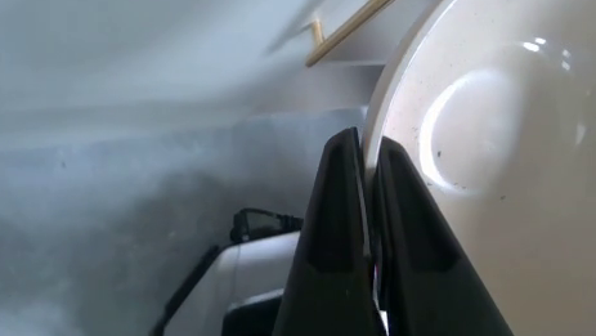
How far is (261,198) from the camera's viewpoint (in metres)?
0.890

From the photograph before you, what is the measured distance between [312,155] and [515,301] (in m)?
0.793

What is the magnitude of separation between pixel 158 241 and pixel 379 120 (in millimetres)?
768

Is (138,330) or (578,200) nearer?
(578,200)

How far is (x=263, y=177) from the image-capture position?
892mm

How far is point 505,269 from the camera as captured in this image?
15.6 cm

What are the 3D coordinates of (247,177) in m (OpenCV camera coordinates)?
(-0.101, 0.019, 0.878)

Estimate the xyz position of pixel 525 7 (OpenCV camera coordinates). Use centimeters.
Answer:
(7.5, -5.3, 13.1)

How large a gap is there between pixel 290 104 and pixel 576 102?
2.149ft

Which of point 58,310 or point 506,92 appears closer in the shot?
point 506,92

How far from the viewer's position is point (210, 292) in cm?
61.2

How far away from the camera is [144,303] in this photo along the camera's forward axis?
0.789m

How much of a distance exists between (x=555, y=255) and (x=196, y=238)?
74.5cm

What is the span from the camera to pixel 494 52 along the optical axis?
14.4cm

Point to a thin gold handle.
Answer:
[354,23]

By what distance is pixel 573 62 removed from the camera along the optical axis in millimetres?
148

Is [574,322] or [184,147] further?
[184,147]

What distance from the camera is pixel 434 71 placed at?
137mm
